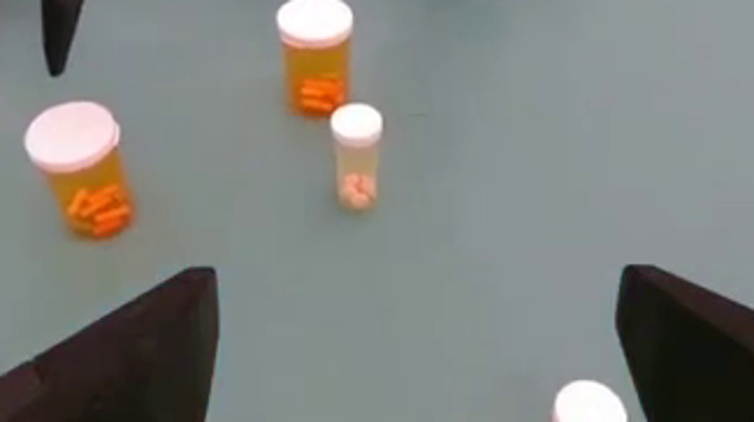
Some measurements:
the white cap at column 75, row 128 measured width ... 0.044 m
